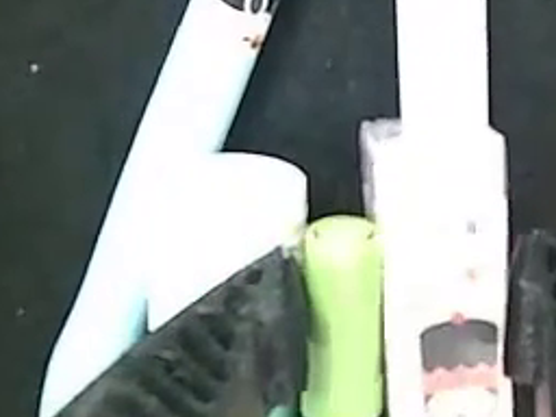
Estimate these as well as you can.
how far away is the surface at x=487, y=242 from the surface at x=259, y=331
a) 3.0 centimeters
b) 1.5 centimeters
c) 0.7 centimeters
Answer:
a
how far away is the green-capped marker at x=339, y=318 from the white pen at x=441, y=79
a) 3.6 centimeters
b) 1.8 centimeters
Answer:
a
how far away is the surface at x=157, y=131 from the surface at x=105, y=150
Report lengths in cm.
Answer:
1.1 centimeters
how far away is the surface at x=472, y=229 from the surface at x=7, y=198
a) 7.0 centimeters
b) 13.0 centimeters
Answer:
a
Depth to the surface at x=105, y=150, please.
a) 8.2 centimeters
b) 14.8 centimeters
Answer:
b
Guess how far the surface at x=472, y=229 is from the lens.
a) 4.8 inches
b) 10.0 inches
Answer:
a
